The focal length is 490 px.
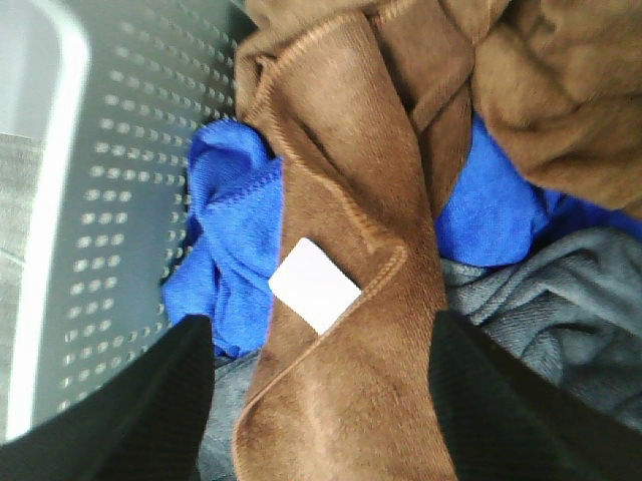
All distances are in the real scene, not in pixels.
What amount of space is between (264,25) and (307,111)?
6.1 cm

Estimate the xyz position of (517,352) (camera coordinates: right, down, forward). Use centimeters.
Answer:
(8.8, 5.9, 22.1)

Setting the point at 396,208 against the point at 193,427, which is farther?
the point at 396,208

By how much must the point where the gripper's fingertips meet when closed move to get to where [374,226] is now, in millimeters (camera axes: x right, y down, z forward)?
(20, -29, 54)

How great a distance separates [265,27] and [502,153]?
0.438 ft

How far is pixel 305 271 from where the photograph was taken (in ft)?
0.685

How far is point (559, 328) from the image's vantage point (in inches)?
8.80

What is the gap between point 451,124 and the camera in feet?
0.787

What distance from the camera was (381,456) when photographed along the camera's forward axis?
20.2cm

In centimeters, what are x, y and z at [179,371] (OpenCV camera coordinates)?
(-2.6, 2.9, 9.3)

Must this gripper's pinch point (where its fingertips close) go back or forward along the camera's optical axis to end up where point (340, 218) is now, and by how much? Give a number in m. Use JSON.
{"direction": "forward", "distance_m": 0.085}

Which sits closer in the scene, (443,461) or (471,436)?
(471,436)

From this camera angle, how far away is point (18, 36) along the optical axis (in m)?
0.302

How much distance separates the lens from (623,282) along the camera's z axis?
21.6cm

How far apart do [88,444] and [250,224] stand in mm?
185

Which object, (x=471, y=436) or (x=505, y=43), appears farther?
(x=505, y=43)

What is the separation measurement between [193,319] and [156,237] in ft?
0.513

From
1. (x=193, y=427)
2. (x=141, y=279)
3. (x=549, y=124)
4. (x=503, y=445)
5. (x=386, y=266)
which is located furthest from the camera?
(x=141, y=279)

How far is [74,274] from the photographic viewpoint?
0.209 meters

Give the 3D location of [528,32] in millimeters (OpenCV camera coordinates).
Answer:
(95, -85, 228)

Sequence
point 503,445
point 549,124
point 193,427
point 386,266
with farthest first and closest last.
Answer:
point 549,124, point 386,266, point 193,427, point 503,445

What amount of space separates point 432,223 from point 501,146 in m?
0.056

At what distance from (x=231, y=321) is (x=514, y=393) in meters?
0.192

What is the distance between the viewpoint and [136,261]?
0.803 ft

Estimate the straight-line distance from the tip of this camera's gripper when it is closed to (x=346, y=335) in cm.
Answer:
8.9

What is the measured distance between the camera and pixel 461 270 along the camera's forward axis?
0.232 metres

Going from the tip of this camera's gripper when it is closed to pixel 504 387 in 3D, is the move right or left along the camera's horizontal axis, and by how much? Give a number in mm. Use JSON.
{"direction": "right", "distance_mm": 31}
